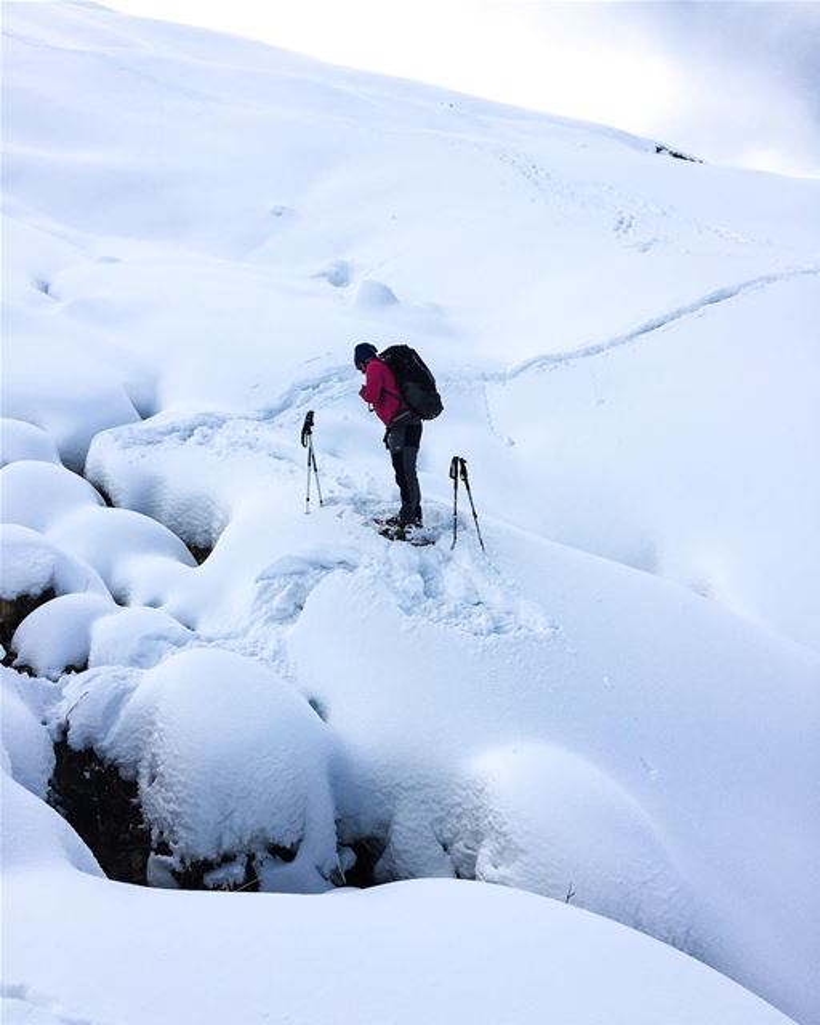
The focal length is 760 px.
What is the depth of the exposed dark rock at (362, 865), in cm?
525.4
